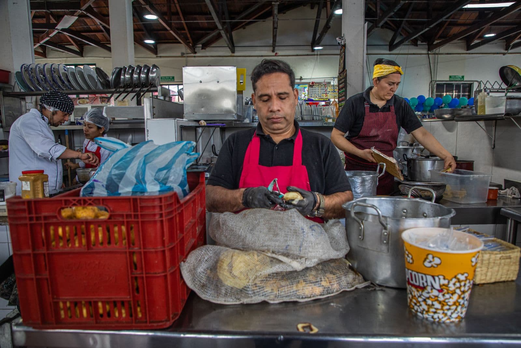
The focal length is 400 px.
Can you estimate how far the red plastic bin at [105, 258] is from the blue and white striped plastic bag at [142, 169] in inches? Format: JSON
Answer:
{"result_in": 9.2}
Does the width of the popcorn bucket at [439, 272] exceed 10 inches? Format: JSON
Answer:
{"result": false}
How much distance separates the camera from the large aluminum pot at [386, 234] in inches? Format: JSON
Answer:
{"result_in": 41.1}
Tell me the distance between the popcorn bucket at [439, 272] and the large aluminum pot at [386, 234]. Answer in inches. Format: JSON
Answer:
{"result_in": 7.2}
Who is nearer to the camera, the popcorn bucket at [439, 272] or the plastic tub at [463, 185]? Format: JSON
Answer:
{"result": "popcorn bucket"}
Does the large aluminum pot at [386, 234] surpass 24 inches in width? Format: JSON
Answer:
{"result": false}
